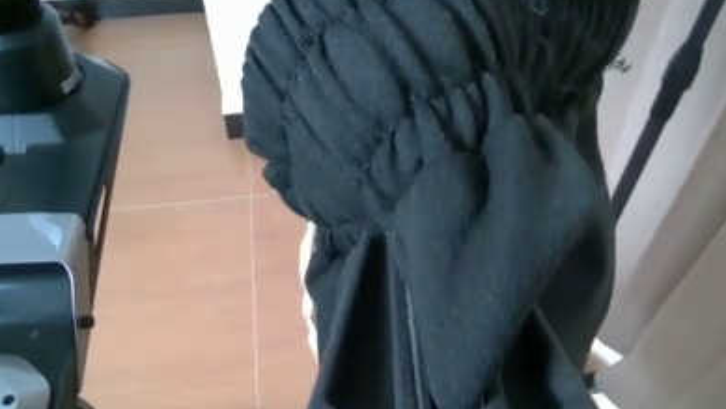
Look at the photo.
the spot at pixel <282, 348>-the spot at pixel <663, 200> closer to camera ... the spot at pixel <663, 200>
the spot at pixel <172, 131> or the spot at pixel <51, 167> nearer camera ... the spot at pixel <51, 167>
the spot at pixel <717, 62> depth ... 3 ft
the spot at pixel <172, 131> distance from the spot at pixel <131, 28> ... 2 ft
depth to the spot at pixel <131, 28> ... 8 ft
the spot at pixel <239, 340> depth estimate ... 5 ft
